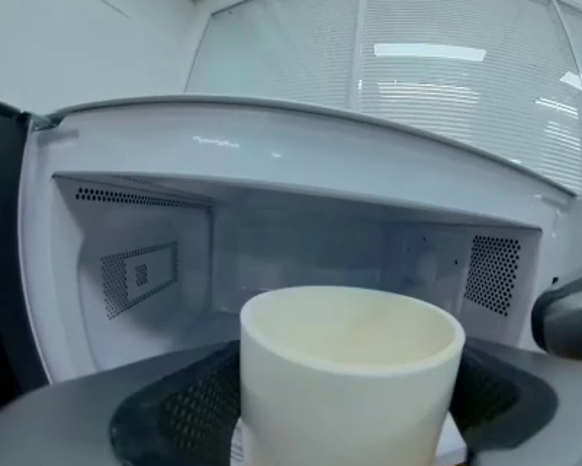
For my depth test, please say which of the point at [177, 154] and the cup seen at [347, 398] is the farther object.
The point at [177, 154]
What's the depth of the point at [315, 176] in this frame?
About 83 millimeters
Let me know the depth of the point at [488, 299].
About 122 millimeters
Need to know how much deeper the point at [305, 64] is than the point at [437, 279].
About 747 millimeters
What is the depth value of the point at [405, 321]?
About 81 millimeters
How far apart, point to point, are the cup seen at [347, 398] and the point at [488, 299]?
About 161 millimeters
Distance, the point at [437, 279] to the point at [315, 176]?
About 191 millimeters
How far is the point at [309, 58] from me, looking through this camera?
About 927 millimeters
